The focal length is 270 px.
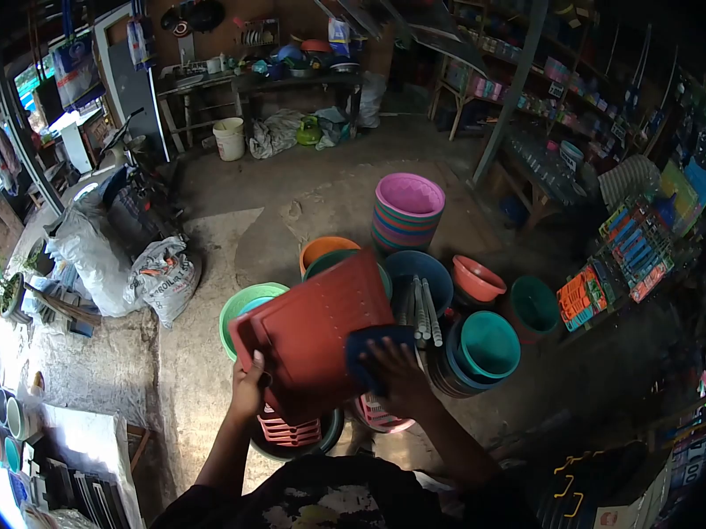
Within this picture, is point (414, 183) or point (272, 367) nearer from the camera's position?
point (272, 367)

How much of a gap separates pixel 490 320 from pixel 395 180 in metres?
0.986

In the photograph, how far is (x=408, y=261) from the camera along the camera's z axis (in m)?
1.452

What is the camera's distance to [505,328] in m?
1.142

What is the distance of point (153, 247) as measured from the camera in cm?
135.2

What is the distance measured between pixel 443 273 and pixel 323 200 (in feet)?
3.823

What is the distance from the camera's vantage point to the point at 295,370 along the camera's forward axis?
1.533 ft

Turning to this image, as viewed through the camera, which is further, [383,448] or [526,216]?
[526,216]

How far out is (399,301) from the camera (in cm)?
125.9

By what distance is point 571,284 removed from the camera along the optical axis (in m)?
1.324

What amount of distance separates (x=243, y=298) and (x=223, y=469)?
2.949ft

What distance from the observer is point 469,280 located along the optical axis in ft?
4.325

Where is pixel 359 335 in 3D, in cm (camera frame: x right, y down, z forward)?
(1.2, 13.4, 50.6)

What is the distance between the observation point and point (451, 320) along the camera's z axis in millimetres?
1371

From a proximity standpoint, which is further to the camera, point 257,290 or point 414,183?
point 414,183

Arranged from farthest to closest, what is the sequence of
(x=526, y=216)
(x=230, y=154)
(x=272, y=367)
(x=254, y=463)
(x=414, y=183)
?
(x=230, y=154) > (x=526, y=216) > (x=414, y=183) > (x=254, y=463) > (x=272, y=367)

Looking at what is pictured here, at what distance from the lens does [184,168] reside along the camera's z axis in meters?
2.185

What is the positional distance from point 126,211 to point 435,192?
198.1 centimetres

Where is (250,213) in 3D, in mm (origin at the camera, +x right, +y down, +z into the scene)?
(-801, -403, 2002)

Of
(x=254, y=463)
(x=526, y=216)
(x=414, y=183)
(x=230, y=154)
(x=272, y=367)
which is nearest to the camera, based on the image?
(x=272, y=367)

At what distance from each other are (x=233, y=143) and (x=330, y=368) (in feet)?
7.841

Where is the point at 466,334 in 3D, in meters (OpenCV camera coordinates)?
(0.514, 0.313, 1.126)

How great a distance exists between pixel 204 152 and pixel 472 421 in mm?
3167
